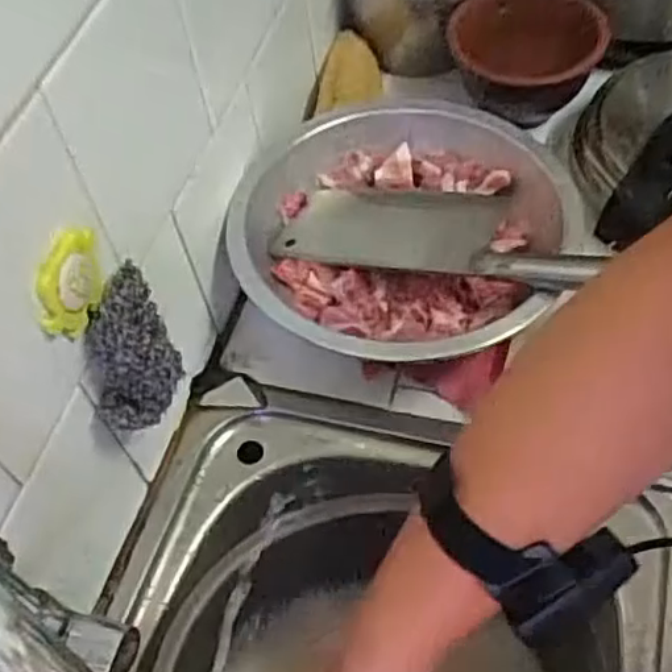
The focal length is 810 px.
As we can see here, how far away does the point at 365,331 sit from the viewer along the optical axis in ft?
2.202

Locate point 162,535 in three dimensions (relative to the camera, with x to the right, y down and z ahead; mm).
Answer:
(-130, 152, 608)

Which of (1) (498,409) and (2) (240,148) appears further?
(2) (240,148)

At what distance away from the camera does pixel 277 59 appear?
0.990 m

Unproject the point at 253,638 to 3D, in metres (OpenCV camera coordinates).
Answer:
(-0.052, 0.191, 0.496)

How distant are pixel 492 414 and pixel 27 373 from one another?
0.268m

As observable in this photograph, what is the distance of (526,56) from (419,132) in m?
0.224

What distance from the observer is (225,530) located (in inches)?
24.41

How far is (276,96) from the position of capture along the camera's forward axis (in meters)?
1.069

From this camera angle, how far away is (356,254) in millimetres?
672

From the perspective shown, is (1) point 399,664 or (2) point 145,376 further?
(2) point 145,376

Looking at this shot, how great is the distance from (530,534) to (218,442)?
0.358 m

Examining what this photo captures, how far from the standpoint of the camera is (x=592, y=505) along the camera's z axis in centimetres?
33.2

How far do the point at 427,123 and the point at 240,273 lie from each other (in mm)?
238

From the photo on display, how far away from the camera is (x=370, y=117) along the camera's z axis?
2.465ft

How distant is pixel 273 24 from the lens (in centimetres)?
92.4

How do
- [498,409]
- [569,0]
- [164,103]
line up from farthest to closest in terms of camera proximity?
[569,0]
[164,103]
[498,409]

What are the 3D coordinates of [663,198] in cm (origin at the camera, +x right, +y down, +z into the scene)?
(28.1, -11.6, 69.7)

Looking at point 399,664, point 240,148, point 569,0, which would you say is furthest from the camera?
point 569,0

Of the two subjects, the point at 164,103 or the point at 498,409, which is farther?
the point at 164,103

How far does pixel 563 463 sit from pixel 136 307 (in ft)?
0.941

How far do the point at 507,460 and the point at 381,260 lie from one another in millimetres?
358

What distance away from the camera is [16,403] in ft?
1.496
